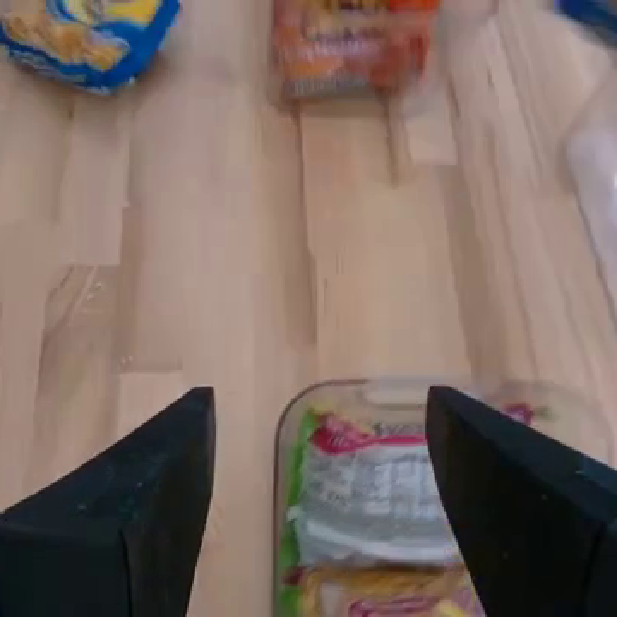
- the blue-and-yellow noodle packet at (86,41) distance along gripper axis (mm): 382
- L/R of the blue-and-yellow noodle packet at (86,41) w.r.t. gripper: left
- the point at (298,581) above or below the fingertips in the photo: below
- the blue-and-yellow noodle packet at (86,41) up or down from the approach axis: up
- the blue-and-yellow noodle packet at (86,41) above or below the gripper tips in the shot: above
